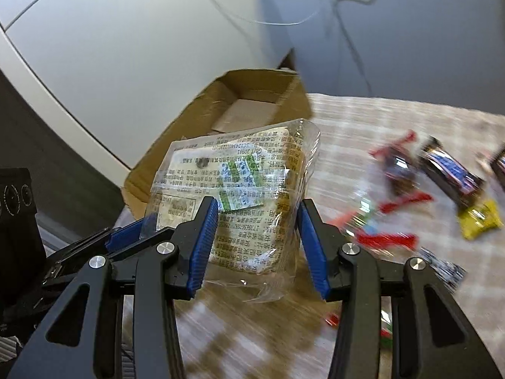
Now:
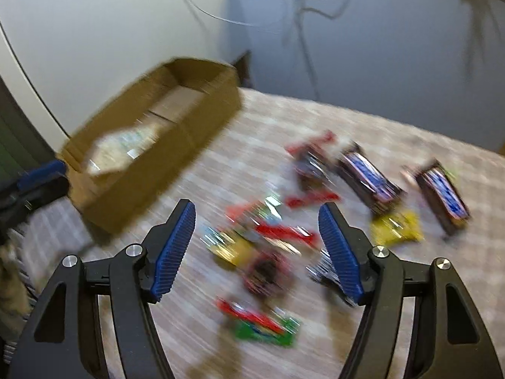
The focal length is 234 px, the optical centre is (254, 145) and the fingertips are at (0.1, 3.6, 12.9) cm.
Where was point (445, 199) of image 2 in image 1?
out of view
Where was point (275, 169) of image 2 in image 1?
[362, 175]
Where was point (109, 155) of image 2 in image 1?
[176, 178]
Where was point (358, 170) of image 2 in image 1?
[442, 166]
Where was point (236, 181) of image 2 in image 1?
[324, 192]
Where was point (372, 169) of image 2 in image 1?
[454, 163]
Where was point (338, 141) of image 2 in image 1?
[418, 139]
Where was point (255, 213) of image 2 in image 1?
[352, 224]
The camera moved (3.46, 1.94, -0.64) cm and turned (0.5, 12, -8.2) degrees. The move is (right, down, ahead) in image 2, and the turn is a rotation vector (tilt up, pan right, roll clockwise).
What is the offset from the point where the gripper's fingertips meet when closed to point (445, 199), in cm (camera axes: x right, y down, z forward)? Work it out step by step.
In image 1: out of view, so can't triangulate
Depth by eye ≈ 15.7 cm
Right of the camera ≈ 17.5 cm
Down from the camera ≈ 5.0 cm
Offset = (right, down, depth) - fingertips = (17.5, 5.0, 15.7) - (0.1, 3.6, 12.9) = (17.4, 1.4, 2.8) cm
Between the fingers? no
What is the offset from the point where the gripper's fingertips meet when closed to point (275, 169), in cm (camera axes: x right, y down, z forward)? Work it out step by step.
In image 1: (362, 175)
Lens distortion: too large to triangulate
Depth by eye ≈ 25.0 cm
Right of the camera = (x - centre x) · depth / focal length = (275 - 254) · 25.0 / 234 = 2.2 cm
Down from the camera = (y - centre y) · depth / focal length = (169 - 145) · 25.0 / 234 = 2.6 cm
Offset = (right, down, depth) - fingertips = (2.2, 2.6, 25.0) - (0.1, 3.6, 12.9) = (2.1, -1.0, 12.1) cm
Between the fingers? no
